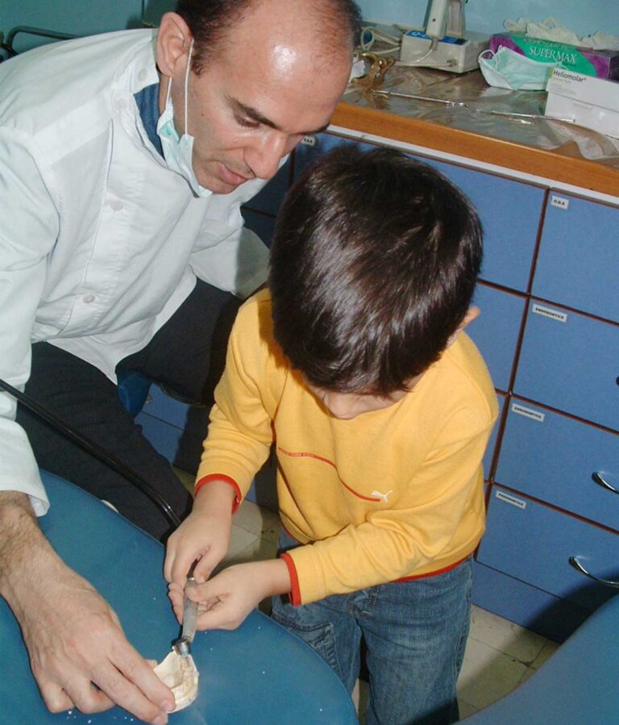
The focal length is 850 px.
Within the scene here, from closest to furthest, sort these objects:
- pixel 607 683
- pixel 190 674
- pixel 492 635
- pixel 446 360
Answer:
pixel 607 683
pixel 190 674
pixel 446 360
pixel 492 635

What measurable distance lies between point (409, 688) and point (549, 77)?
3.41ft

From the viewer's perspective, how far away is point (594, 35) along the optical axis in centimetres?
160

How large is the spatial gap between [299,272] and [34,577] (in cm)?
38

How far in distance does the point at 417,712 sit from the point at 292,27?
868 millimetres

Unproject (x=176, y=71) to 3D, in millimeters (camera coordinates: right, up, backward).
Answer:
(-164, 358, -1051)

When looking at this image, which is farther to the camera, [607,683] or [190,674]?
[190,674]

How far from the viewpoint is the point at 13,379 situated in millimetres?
1044

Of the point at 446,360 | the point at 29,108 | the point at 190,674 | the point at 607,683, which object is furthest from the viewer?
the point at 29,108

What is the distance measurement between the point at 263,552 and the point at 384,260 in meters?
1.16

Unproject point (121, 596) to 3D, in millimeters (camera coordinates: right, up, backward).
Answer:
(-178, -221, -806)

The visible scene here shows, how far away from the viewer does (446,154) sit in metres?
1.34

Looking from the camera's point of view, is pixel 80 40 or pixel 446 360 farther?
pixel 80 40

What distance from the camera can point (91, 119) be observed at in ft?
3.63

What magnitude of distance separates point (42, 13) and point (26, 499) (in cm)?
180

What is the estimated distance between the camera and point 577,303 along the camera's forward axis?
1327 millimetres

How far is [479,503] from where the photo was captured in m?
1.12

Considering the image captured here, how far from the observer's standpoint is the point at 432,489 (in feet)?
3.05

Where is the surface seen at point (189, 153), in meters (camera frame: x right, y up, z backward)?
(-0.16, 0.27, -1.10)

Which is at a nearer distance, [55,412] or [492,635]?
[55,412]

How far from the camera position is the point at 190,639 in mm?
761

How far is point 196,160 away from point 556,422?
0.75 metres

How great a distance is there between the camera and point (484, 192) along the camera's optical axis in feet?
4.32
